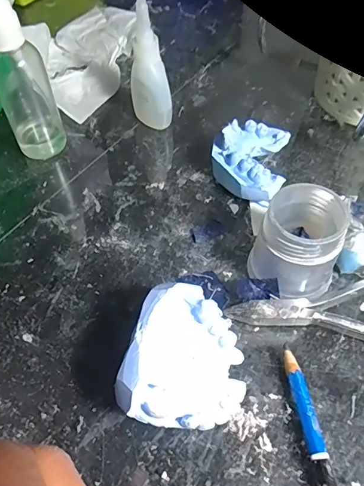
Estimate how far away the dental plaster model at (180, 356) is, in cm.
18.6
